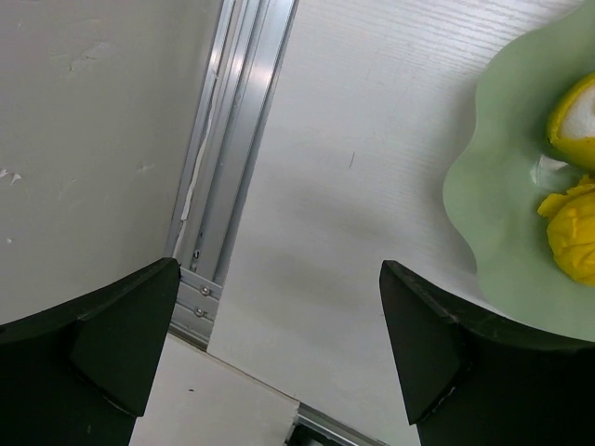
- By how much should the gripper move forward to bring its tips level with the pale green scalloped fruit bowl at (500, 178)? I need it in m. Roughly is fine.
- 0.10 metres
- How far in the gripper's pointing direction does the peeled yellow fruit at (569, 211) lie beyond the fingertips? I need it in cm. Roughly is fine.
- 7 centimetres
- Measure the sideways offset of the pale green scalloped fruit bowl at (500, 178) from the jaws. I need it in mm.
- 148 millimetres right
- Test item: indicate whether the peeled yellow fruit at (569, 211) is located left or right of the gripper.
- right
